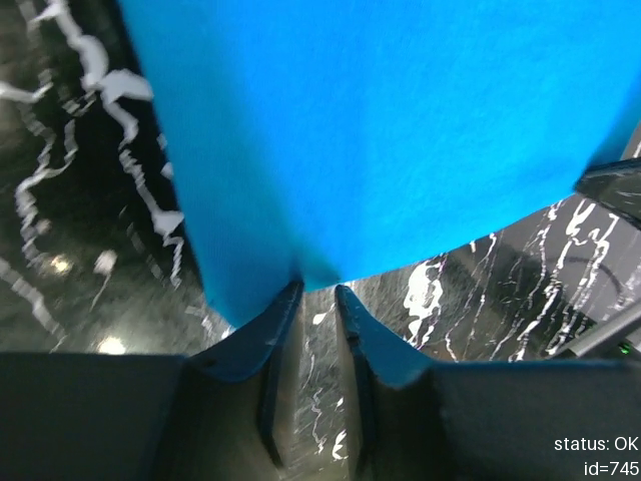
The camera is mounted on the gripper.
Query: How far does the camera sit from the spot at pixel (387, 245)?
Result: 156mm
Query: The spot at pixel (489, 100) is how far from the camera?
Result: 138mm
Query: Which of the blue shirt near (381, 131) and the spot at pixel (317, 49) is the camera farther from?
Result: The blue shirt near (381, 131)
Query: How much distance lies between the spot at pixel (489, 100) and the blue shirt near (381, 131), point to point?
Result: 46mm
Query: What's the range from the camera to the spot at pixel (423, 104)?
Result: 125mm
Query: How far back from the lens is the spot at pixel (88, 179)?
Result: 97mm
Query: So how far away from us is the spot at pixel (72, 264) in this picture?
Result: 107mm
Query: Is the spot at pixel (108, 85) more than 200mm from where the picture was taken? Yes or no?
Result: No
